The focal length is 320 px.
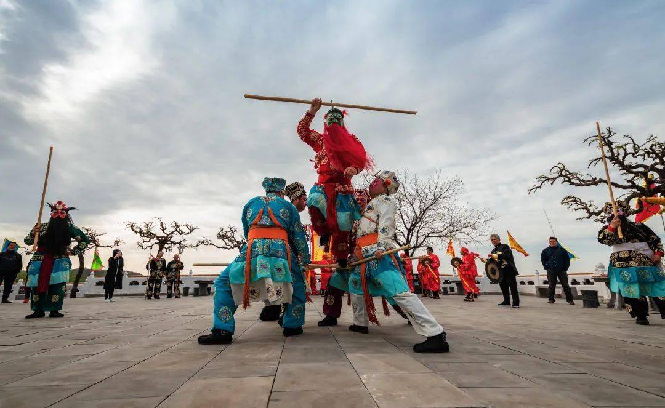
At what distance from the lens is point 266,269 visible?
9.39ft

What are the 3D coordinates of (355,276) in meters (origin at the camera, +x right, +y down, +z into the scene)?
(0.24, 0.74, 3.28)

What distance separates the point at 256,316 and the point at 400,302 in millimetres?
3154

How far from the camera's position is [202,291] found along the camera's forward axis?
639 inches

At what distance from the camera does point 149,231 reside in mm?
20000

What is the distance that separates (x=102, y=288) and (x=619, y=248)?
65.6 feet

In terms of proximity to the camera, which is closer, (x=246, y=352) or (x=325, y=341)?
(x=246, y=352)

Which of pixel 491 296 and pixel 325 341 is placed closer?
pixel 325 341

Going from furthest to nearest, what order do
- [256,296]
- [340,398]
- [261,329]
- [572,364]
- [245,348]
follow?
[261,329] > [256,296] > [245,348] > [572,364] > [340,398]

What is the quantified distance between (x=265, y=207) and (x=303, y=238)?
533 millimetres

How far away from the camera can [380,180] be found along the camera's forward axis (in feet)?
11.1

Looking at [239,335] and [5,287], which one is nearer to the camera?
[239,335]

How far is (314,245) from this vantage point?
44.2ft

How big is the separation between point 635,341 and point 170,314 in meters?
6.11

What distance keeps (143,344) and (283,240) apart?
1.45 m

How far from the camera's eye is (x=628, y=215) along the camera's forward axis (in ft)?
17.0

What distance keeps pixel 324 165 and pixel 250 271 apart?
58.7 inches

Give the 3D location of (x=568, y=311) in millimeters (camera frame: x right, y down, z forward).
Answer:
(4570, 2074, 6219)

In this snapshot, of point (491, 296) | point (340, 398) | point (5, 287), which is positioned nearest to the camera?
point (340, 398)

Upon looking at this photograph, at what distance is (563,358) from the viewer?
2184 millimetres

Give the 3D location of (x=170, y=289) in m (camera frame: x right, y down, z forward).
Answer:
(-6.62, 3.50, 13.16)

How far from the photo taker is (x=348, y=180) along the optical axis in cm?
378

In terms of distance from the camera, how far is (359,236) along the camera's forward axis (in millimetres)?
3248
